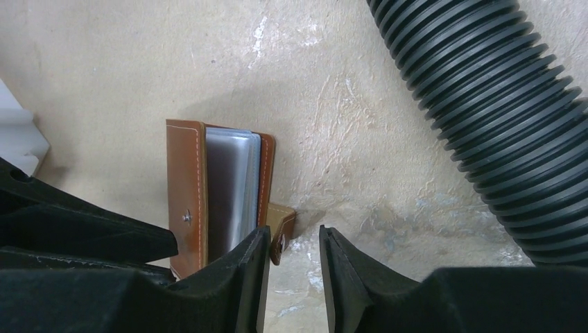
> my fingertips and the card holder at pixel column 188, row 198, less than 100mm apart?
Yes
